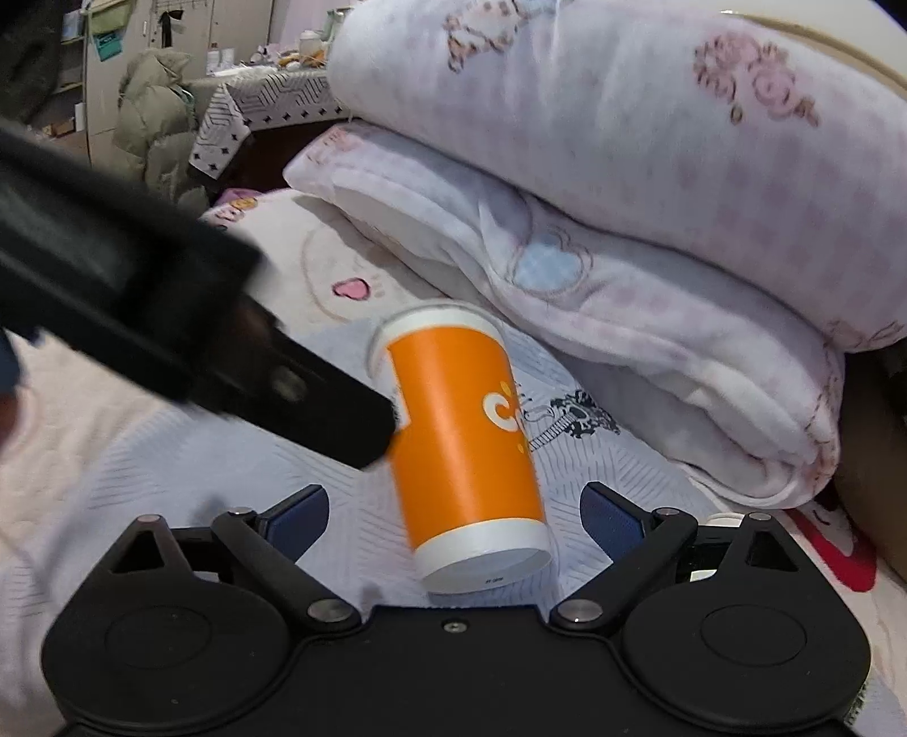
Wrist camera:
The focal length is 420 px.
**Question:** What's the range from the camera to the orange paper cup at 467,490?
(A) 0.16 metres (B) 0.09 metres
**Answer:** A

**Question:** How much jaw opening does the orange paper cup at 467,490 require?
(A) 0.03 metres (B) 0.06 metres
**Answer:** B

